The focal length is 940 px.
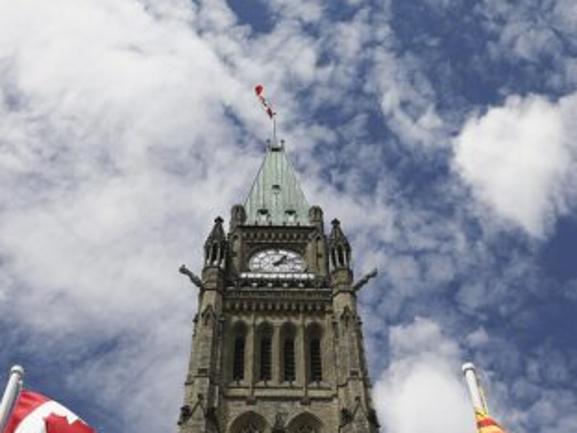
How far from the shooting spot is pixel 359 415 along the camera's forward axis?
5571 cm

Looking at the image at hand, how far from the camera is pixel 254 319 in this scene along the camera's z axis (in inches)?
2569

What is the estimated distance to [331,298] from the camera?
66.6m

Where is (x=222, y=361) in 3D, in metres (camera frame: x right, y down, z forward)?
(-4.25, 9.42, 61.28)

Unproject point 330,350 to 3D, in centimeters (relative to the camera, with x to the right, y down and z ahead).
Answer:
(279, 900, 6319)

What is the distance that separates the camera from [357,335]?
2454 inches

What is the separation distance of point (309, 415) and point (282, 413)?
1706 mm

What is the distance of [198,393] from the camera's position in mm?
57243

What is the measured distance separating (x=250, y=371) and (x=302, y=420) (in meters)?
5.36

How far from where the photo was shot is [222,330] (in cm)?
6344

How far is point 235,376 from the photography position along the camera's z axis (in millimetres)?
61416

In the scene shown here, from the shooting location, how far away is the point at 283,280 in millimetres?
69208

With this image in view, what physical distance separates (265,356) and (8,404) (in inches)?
1723

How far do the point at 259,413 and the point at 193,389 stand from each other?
433 centimetres

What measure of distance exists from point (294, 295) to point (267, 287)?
2255mm

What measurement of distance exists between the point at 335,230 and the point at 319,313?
29.6ft

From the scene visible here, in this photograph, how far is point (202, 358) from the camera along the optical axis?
59909mm

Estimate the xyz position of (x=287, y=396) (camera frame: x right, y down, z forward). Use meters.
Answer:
(-0.05, 11.32, 59.32)
